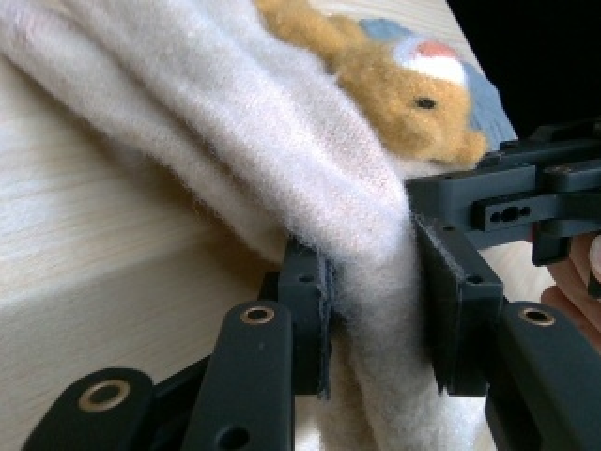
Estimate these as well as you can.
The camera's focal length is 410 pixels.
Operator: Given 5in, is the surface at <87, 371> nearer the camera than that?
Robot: Yes.
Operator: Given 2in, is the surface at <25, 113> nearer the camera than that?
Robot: No.
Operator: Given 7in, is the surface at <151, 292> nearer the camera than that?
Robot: Yes.
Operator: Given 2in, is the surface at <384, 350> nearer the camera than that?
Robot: No.
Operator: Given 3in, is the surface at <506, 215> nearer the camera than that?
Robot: No.
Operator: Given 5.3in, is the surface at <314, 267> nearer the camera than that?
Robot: Yes.
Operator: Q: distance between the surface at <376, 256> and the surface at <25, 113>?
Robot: Around 3.7in.
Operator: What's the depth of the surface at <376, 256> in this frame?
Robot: Around 3.5in.
